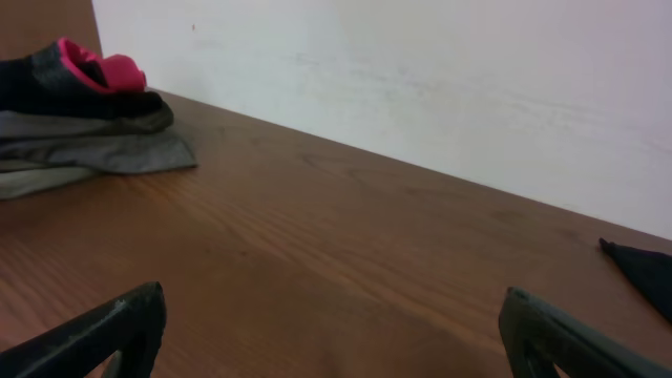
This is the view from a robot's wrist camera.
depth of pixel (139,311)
0.082 m.
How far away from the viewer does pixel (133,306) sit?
0.080 m.
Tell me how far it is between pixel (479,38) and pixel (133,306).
0.560 m.
